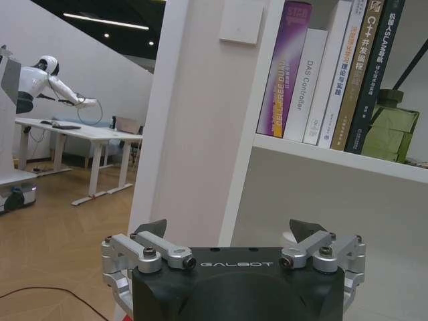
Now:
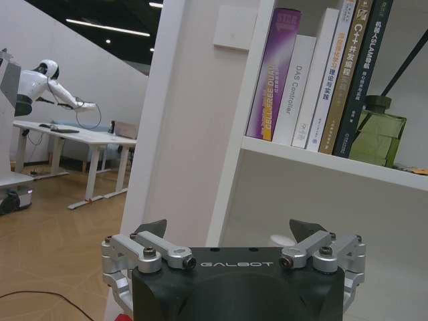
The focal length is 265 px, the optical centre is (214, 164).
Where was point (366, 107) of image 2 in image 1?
[378, 101]
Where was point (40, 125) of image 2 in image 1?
[41, 122]
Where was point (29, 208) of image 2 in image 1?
[34, 205]
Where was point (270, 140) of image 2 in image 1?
[281, 136]
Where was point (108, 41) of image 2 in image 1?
[106, 35]
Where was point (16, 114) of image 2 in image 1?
[17, 111]
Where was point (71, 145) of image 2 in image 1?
[73, 141]
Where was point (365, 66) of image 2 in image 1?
[378, 60]
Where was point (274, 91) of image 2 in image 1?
[285, 87]
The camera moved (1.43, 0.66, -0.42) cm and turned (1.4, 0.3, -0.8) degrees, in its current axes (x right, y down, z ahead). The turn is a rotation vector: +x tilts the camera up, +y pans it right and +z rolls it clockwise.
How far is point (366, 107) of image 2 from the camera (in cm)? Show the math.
Same point in image 1: (378, 101)
Lens distortion: small
Without the rotation = (378, 101) rotated by (-1.4, -0.3, 0.8) degrees = (376, 110)
Disparity in x = 376 - 366 = 10 px
Pixels from centre = 376 - 214 = 162 px
Depth = (focal length * move right - pixels from centre * move ahead) / disparity = (265 * 1.43 - 162 * (-0.42)) / 10 = (378.95 - (-68.04)) / 10 = 446.99 / 10 = 44.7 cm
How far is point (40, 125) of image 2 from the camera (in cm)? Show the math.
Same point in image 1: (41, 122)
Lens distortion: small
Without the rotation = (41, 122) rotated by (-1.4, -0.3, 0.8) degrees = (40, 126)
Disparity in y = 126 - 125 = 1 px, too small to triangulate
Depth by eye ≈ 302.5 cm
